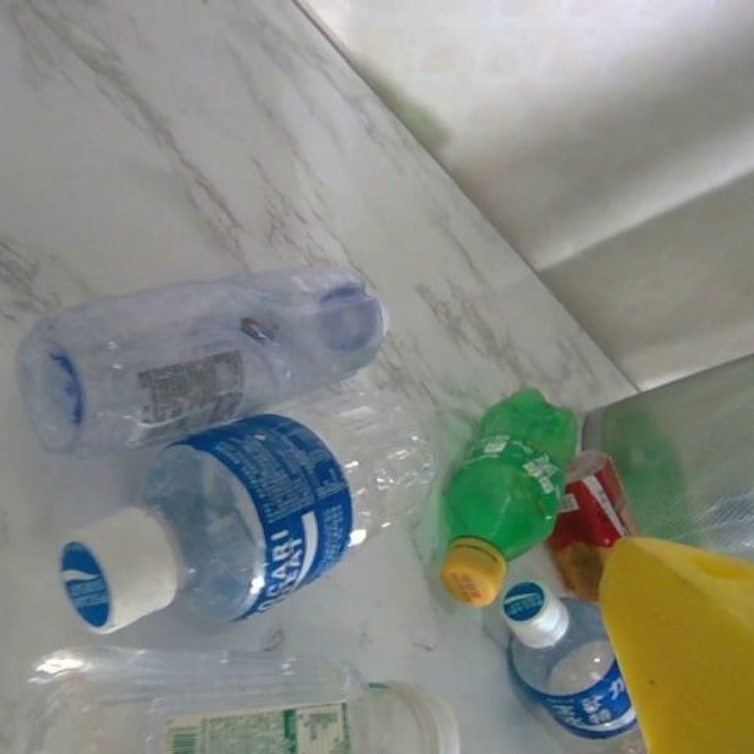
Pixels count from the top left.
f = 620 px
If the arm is centered on the blue-labelled bottle at 259,501 and needs to be centered on the green bottle at 503,495, does it move left or right in the camera view? Answer: right
Suppose a depth sensor's output is colored so far things are bright and near things are dark. Which of the blue-labelled bottle at 259,501 or the green bottle at 503,495 shows up brighter? Answer: the green bottle
Which direction word would mislead someone about where the blue-labelled bottle at 259,501 is relative to the green bottle at 503,495, right or left? Answer: right
If the true camera distance of the blue-labelled bottle at 259,501 were mistakenly recorded as the distance of the green bottle at 503,495, would the recorded value for the green bottle at 503,495 be too high or too low? Answer: too low
